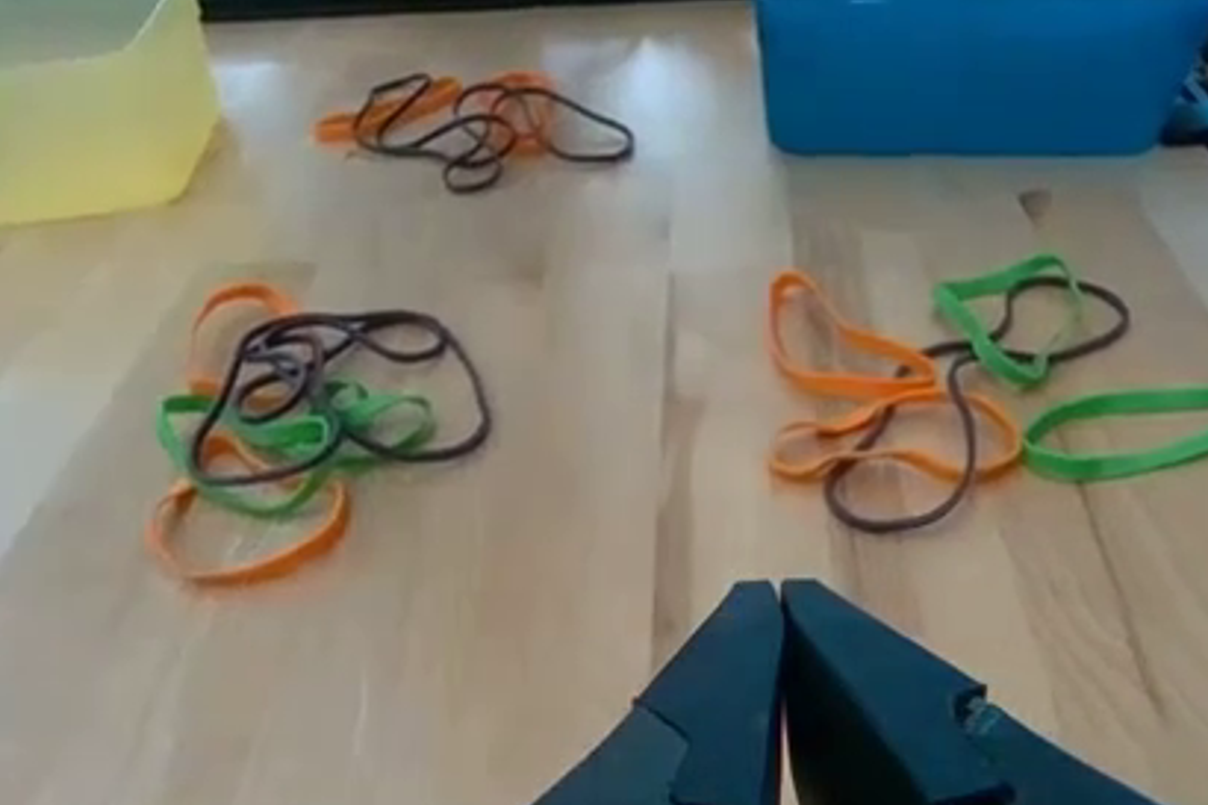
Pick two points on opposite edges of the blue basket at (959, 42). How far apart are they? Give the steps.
Real span ~ 17.3 cm
Opposite edges: (761, 42), (1203, 42)
Span in pixels = 1203 - 761 = 442 px
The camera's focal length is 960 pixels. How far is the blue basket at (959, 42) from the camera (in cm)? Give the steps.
Distance from the camera = focal length * real span / span in pixels = 960 * 17.3 / 442 = 37.6 cm
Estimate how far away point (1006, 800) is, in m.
0.060
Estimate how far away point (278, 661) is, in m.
0.240
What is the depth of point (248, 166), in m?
0.440
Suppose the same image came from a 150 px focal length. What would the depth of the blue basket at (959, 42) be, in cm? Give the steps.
Distance from the camera = focal length * real span / span in pixels = 150 * 17.3 / 442 = 5.9 cm
